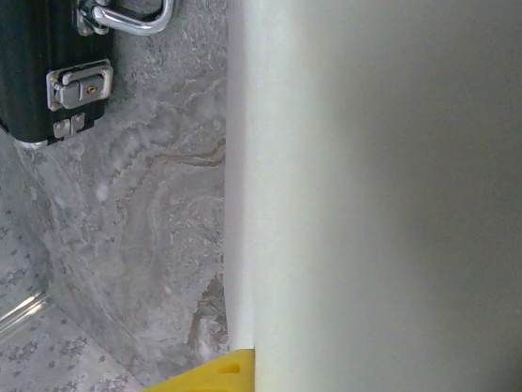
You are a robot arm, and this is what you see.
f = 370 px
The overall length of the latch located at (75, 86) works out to 1.5 inches.
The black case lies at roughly 6.9 inches from the camera.
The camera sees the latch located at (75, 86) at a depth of 8.1 inches.
